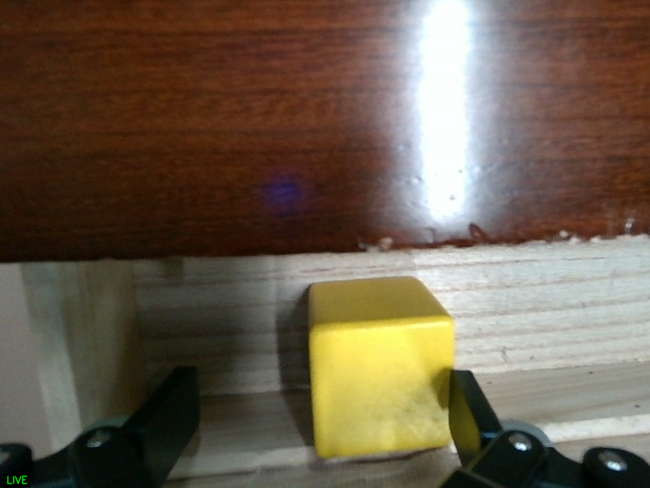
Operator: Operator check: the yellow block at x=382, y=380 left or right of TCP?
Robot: right
